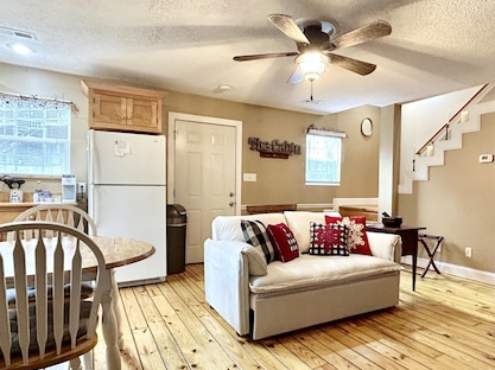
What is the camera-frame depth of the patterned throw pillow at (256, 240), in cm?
284.0
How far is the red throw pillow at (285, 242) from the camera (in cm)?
289.8
